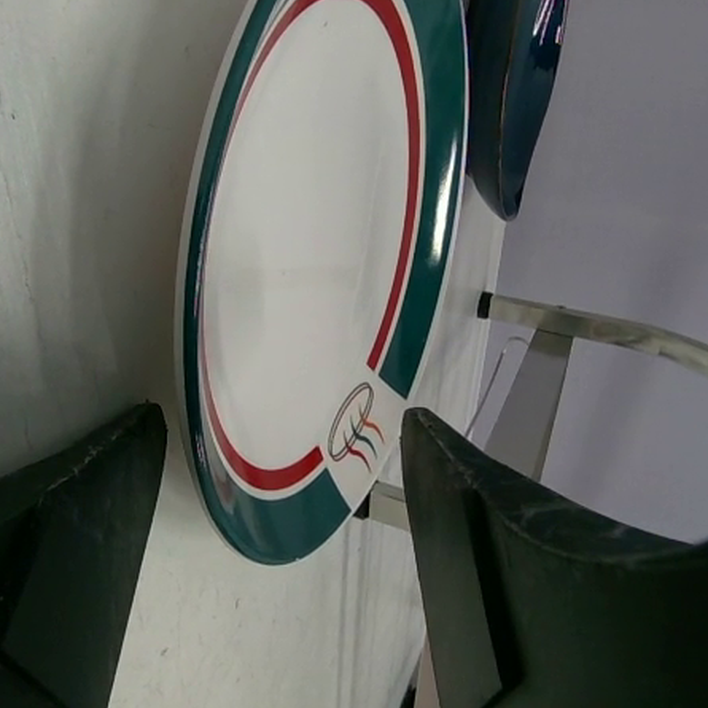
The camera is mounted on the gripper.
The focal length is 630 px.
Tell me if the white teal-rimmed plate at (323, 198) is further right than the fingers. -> yes
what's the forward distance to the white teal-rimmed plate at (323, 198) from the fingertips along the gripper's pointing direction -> 8.5 centimeters or so.
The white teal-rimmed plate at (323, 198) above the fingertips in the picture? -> Yes.
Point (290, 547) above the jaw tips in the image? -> No.
